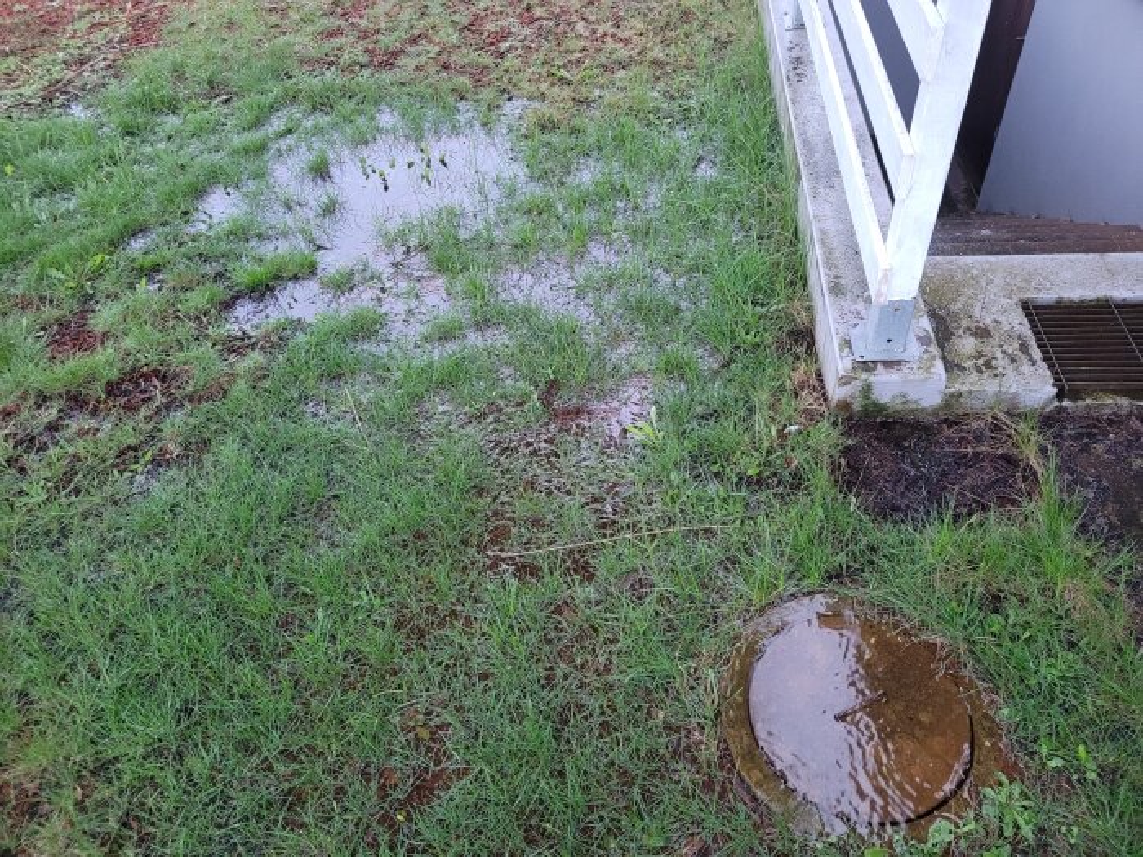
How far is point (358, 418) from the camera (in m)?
3.078
